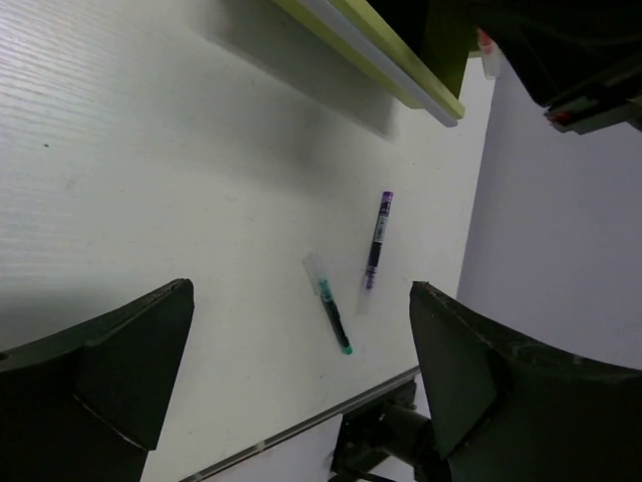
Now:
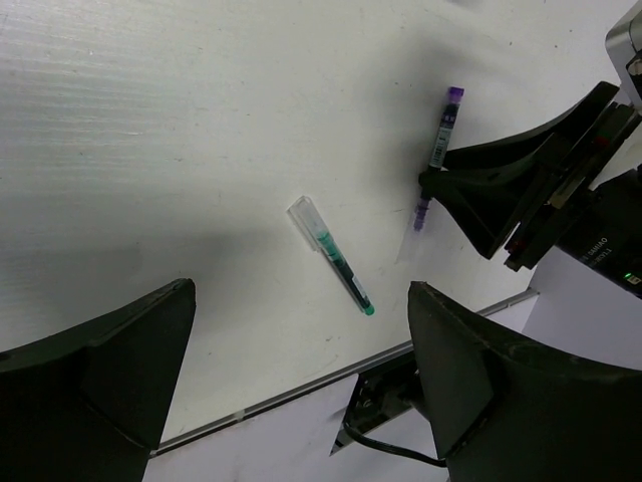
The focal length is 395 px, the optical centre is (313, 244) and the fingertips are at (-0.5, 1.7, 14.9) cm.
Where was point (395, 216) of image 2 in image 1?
[354, 278]
